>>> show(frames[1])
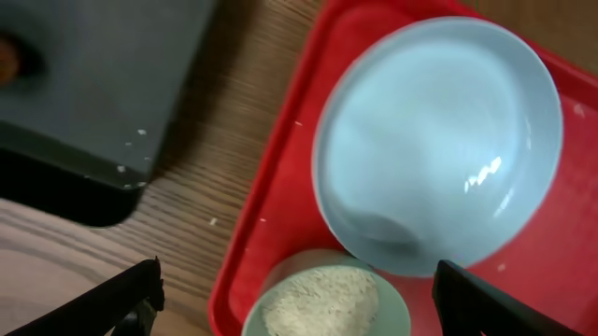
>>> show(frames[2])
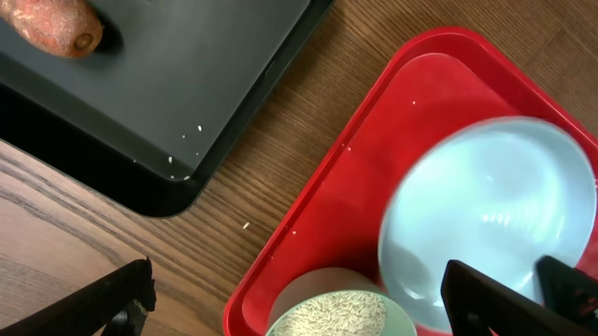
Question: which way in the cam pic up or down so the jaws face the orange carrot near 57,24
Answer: up

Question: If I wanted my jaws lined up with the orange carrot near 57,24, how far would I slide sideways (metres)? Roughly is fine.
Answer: 0.12 m left

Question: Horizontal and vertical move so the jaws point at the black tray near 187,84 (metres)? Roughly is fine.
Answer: 0.07 m left, 0.04 m up

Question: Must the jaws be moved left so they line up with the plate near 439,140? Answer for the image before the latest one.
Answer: no

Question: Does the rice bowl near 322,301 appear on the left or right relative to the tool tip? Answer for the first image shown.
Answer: right

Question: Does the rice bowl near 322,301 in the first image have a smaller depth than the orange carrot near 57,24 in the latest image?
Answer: no

